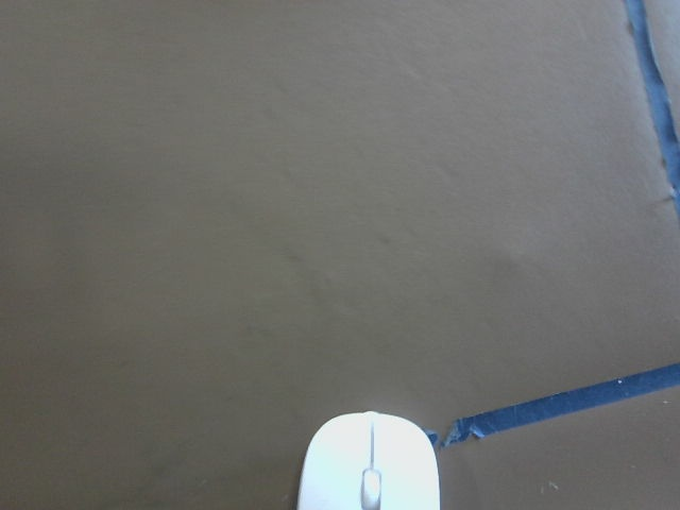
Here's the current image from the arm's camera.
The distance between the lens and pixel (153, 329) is 18.3 centimetres.
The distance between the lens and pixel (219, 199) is 18.7 centimetres.
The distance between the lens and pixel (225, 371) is 18.3 centimetres.
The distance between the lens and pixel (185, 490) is 18.0 centimetres.
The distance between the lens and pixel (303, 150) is 19.0 centimetres.
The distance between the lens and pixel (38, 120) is 18.6 centimetres.
